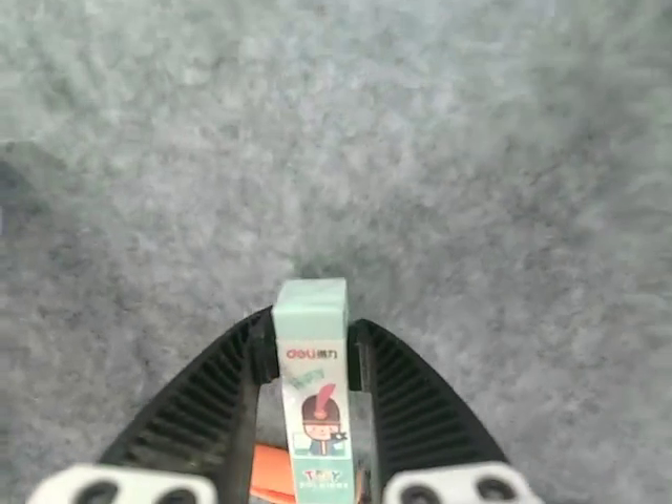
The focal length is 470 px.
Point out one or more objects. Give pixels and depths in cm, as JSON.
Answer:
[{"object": "mint-green eraser", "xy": [312, 398], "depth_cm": 11.8}]

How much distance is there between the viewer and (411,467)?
0.263 feet

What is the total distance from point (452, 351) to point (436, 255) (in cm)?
3.1

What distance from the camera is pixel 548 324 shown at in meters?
0.14

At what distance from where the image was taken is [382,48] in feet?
0.36

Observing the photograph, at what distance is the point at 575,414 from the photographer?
0.486 feet

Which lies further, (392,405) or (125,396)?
(125,396)

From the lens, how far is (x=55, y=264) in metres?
0.13

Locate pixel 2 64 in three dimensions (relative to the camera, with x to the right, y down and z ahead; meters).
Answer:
(-0.081, -0.044, 0.110)

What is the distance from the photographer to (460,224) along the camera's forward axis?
126mm

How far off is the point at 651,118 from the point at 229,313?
121 mm

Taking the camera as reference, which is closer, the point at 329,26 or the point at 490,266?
the point at 329,26

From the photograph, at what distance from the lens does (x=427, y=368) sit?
105mm

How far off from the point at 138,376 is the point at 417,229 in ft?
0.30

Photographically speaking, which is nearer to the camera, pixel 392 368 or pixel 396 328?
pixel 392 368

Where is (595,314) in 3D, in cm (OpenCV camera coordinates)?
(7.1, 1.8, 13.7)

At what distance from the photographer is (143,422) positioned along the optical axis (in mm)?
85

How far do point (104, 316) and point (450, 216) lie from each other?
100 millimetres
